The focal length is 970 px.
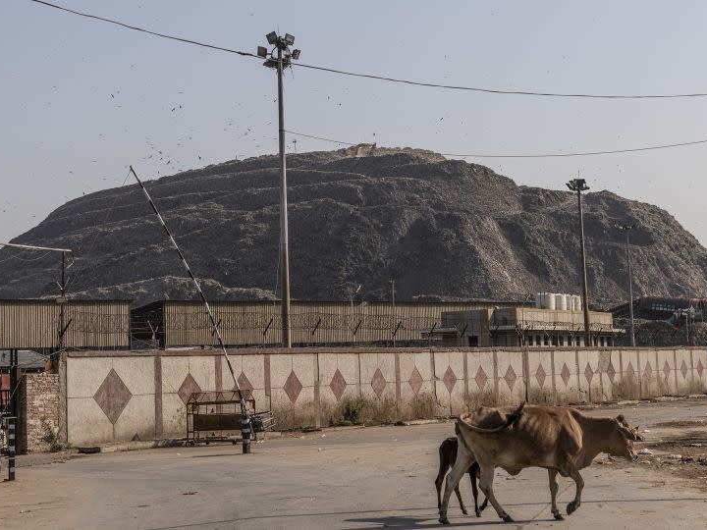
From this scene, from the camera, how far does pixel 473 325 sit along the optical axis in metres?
66.7

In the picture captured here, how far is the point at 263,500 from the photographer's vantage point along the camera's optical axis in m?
16.7

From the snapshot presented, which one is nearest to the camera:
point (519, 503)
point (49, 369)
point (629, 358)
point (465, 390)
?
point (519, 503)

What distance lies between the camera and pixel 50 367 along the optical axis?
31020mm

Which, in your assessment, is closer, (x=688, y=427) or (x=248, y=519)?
(x=248, y=519)

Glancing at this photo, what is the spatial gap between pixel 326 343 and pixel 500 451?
6366 centimetres

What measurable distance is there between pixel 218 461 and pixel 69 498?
23.4ft

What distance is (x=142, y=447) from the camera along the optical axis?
31613mm

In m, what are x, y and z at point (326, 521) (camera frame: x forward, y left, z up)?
(14.01, 0.39, -3.71)

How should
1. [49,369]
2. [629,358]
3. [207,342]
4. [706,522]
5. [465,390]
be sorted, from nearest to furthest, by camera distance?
[706,522], [49,369], [465,390], [629,358], [207,342]

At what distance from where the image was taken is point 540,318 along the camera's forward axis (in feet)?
228

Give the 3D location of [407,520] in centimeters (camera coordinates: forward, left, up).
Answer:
(1401, -78, -371)

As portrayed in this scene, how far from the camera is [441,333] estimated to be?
68.4m

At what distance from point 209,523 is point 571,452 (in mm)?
5428

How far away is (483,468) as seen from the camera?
13687mm

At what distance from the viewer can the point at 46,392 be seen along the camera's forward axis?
30314 millimetres

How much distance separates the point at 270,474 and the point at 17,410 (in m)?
12.2

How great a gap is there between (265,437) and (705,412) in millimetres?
21473

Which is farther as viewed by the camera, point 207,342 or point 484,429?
point 207,342

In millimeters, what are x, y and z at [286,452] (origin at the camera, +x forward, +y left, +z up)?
(27471, 1901, -5322)

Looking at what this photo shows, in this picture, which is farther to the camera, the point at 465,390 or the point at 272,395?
the point at 465,390

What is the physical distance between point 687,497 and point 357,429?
75.5 ft

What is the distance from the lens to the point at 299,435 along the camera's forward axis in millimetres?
35507
